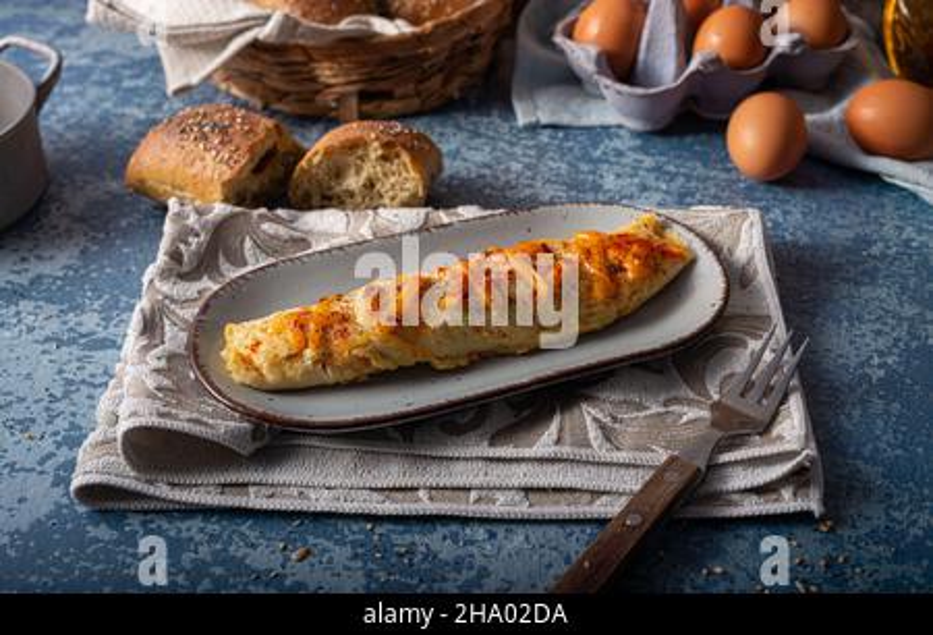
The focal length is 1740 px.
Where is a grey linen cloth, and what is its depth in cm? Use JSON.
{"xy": [440, 451], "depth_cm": 85.0}
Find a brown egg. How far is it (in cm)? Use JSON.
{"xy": [766, 135], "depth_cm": 106.7}
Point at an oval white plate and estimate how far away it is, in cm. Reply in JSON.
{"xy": [426, 380], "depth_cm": 87.9}
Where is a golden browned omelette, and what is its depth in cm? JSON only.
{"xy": [450, 293], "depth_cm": 88.7}
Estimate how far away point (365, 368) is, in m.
0.87
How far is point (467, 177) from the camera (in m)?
1.11
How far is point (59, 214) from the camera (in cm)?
107.8
